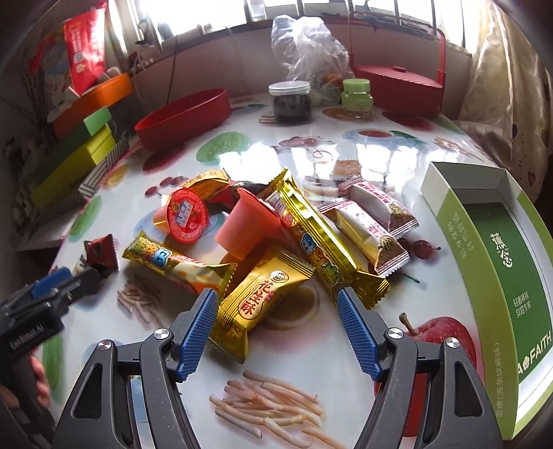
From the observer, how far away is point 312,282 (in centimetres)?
14.3

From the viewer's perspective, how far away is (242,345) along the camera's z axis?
0.366 feet

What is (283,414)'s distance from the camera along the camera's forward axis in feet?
0.300

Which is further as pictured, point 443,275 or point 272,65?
point 272,65

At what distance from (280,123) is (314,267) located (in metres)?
0.276

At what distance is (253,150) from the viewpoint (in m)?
0.267

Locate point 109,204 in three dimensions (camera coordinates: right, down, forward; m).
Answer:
(-0.264, -0.049, 0.260)

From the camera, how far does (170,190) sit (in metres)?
0.244

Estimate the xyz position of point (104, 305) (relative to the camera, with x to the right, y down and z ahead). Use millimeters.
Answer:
(-170, 70, 153)

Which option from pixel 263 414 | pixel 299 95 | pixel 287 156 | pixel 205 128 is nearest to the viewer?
pixel 263 414

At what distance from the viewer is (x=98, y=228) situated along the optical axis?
22.8cm

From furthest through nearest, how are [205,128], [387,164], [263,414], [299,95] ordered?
1. [205,128]
2. [299,95]
3. [387,164]
4. [263,414]

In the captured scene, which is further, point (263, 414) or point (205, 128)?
point (205, 128)

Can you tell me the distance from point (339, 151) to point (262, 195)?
12.2 cm

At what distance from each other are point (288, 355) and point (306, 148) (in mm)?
230

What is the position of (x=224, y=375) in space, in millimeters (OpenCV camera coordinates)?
(-32, 89, 111)

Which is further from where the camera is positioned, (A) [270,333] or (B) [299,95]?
(B) [299,95]

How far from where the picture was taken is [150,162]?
31.6 cm

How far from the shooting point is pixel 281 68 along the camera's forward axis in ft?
1.207

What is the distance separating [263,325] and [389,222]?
0.115m

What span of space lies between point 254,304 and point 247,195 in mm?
73

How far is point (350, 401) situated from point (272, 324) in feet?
0.235

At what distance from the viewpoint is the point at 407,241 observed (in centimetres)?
14.8
